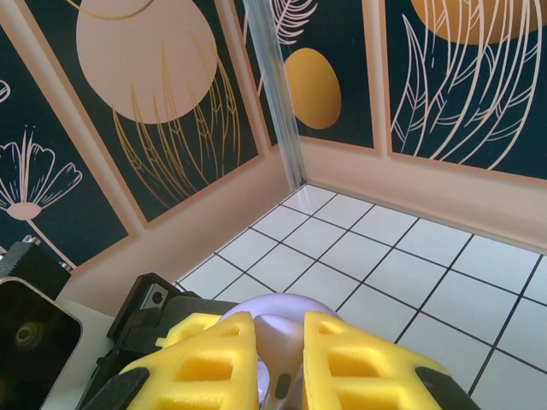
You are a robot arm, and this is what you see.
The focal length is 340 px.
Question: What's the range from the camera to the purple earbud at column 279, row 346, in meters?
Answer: Around 0.089 m.

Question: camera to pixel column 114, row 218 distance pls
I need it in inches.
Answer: Around 24.9 in.

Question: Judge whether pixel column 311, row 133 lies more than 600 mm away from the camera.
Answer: Yes.

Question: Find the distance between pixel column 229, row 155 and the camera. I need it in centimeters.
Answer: Around 77.0 cm.

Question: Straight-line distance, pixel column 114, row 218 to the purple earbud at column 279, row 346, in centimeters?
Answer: Around 62.1 cm.

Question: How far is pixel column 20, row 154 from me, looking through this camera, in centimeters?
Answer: Around 51.2 cm.

